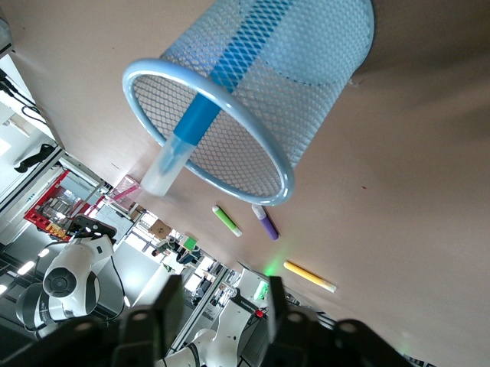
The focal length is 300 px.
To grasp the blue marker at (x=196, y=121), the jaws have to slide left.
